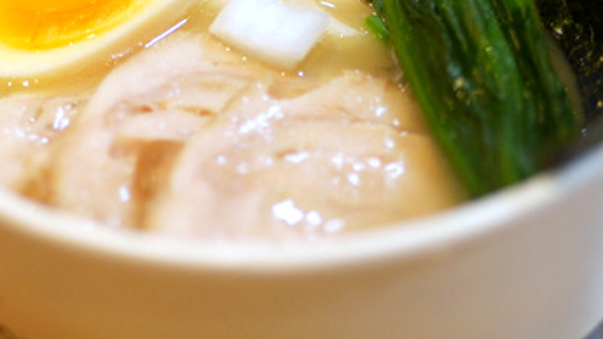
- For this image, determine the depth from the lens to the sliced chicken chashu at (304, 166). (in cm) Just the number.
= 27.9
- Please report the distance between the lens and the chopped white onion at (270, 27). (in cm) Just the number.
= 32.6
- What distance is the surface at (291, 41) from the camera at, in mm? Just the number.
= 323
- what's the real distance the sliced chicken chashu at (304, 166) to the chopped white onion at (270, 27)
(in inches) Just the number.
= 2.0
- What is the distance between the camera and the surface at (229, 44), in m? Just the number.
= 0.324
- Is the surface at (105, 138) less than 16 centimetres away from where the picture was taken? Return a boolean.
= false
